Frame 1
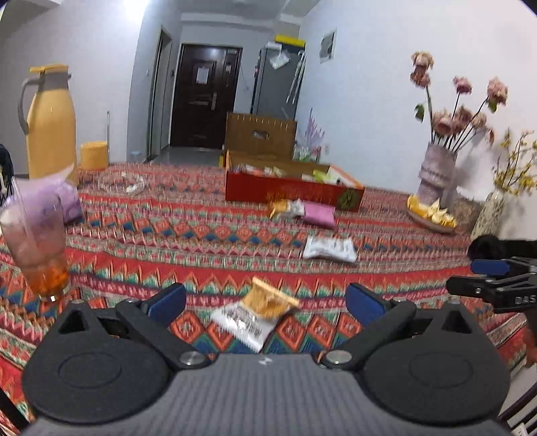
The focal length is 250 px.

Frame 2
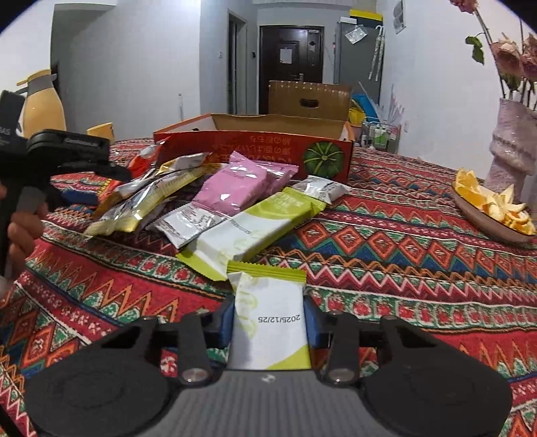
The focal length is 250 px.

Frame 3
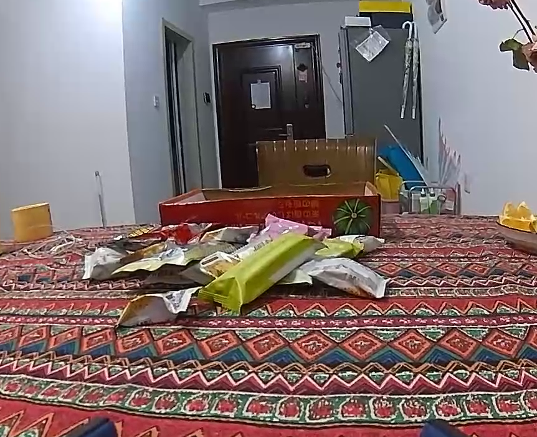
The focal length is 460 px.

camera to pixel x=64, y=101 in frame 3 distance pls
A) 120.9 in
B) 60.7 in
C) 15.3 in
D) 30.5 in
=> A)
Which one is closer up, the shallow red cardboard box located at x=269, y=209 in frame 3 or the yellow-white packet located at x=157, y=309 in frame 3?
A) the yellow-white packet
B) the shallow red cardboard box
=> A)
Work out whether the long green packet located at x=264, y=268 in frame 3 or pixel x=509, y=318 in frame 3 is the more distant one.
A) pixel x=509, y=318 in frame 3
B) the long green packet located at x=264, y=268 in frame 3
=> B)
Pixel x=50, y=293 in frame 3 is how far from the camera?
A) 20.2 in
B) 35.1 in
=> A)
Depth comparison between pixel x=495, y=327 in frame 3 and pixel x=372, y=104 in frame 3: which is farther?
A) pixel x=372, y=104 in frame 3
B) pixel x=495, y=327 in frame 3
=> A)
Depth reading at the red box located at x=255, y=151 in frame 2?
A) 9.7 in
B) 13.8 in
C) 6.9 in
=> B)
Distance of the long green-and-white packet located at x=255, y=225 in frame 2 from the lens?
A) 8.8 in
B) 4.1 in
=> A)
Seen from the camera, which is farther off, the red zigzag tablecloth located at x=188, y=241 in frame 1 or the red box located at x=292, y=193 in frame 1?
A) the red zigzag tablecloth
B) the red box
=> B)
